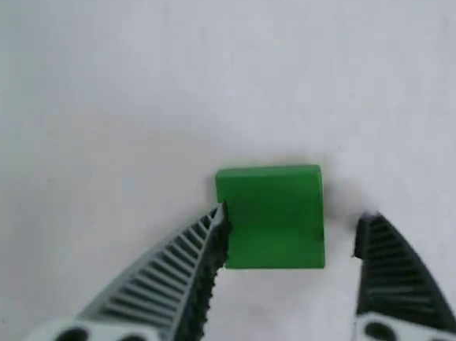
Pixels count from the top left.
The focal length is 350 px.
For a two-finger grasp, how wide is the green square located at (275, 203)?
~3.1 cm.
